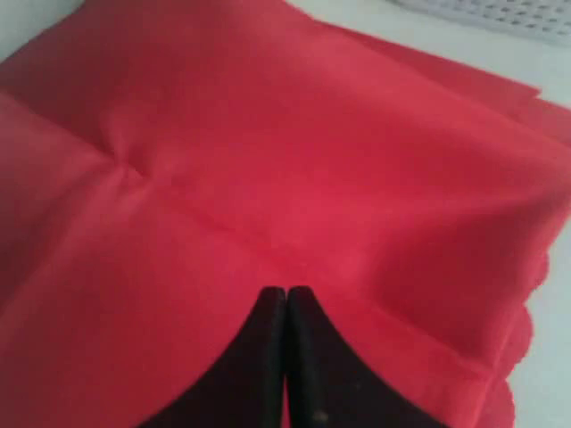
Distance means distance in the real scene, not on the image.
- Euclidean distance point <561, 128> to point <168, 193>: 21 centimeters.
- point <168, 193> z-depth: 23 centimeters.
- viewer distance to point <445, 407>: 19 centimeters.
